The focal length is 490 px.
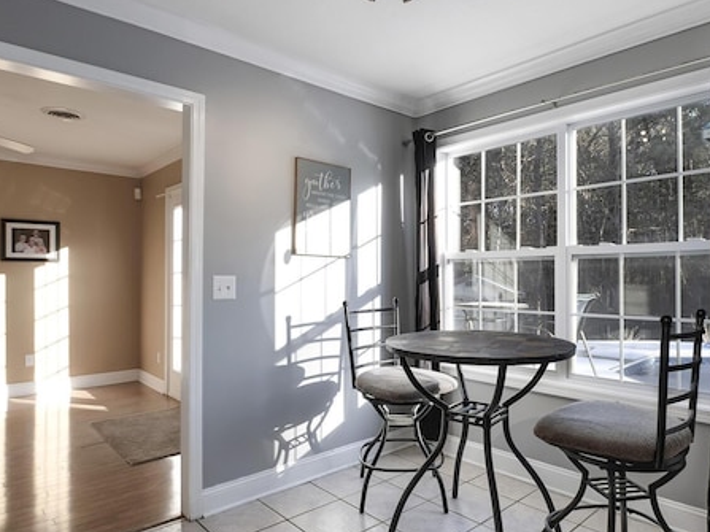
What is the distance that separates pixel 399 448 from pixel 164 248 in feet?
10.9

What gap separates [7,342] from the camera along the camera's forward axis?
500cm

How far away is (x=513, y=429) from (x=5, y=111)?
171 inches

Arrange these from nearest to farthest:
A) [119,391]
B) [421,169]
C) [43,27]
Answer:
[43,27]
[421,169]
[119,391]

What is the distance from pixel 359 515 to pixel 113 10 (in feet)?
8.86

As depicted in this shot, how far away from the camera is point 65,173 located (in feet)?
17.5

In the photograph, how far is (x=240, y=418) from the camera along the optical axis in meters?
2.70

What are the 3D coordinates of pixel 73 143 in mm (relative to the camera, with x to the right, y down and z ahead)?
(-2622, -1142, 4691)

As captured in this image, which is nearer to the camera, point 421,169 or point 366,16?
point 366,16

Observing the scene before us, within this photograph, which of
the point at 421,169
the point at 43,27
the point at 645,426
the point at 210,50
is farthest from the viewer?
the point at 421,169

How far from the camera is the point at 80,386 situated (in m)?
5.40

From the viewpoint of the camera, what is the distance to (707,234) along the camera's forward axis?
2290 millimetres

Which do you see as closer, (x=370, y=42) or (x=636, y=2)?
(x=636, y=2)

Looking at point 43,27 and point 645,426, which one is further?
point 43,27

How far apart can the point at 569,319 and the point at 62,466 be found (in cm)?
332

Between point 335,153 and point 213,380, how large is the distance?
1.58m

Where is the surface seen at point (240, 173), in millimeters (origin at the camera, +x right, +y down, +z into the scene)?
(-625, -506, 2721)

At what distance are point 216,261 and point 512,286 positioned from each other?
71.4 inches

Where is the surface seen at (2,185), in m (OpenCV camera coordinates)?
(-3.49, -0.80, 5.01)

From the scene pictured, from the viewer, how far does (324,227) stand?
310cm

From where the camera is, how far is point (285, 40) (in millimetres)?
2687

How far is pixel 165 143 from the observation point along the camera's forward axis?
4.75 meters

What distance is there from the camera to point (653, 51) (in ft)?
7.96
